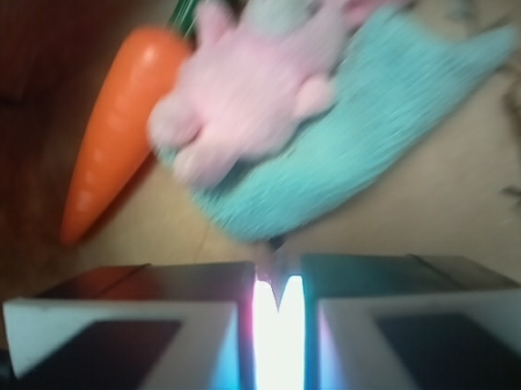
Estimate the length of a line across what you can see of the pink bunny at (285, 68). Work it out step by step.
Real span ≈ 5.7 cm
Edge pixels: (201, 3), (331, 104)
Span in pixels = √((331 − 201)² + (104 − 3)²) = 165 px
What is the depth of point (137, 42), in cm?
10.3
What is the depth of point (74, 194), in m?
0.12
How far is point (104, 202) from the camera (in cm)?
12.0
